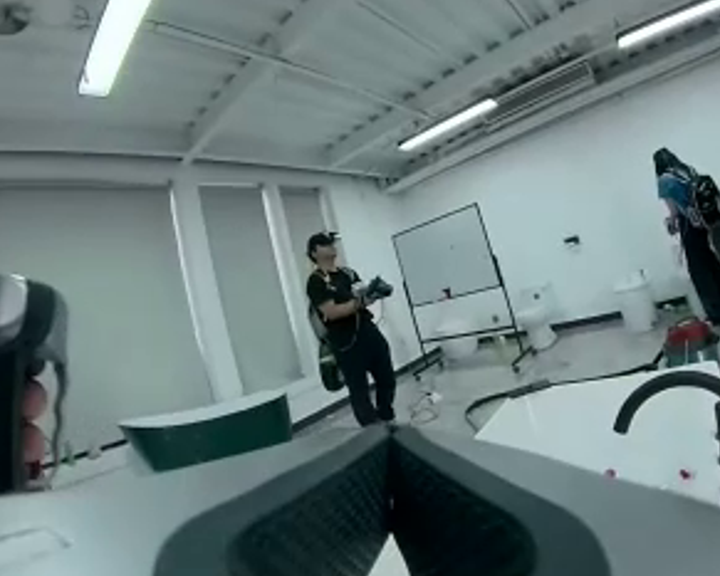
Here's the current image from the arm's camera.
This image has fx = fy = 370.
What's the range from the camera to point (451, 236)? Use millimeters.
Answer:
4125 millimeters
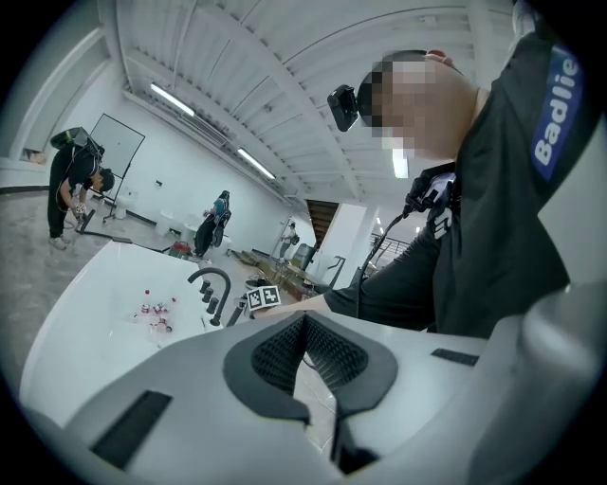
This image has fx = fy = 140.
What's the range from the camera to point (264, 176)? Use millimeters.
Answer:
4614 millimeters
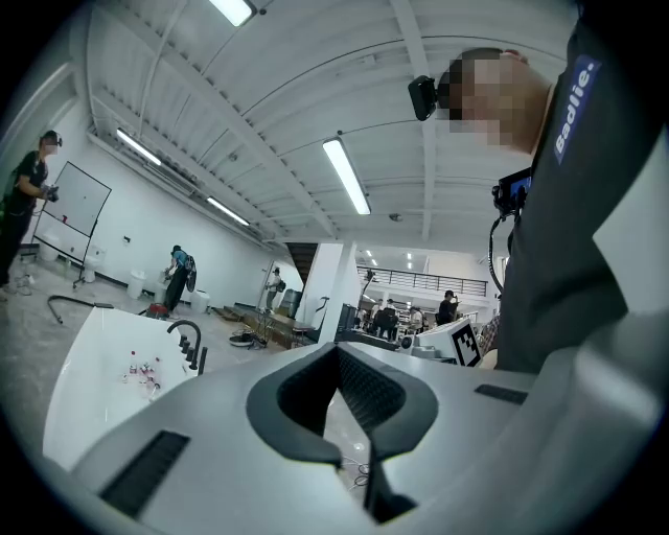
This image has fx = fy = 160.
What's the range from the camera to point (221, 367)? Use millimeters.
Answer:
1626 millimeters
